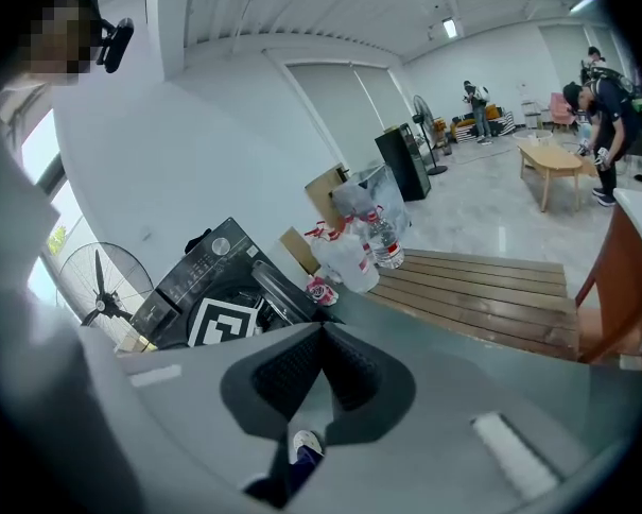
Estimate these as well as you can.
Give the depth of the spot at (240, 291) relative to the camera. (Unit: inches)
23.4 inches
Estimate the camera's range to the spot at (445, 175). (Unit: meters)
2.089 meters
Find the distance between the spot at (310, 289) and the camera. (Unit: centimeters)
110.8 centimeters
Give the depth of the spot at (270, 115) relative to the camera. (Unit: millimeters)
1188 millimeters
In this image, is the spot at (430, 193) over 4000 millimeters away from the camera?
No
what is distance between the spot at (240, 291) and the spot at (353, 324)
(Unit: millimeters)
668 millimeters
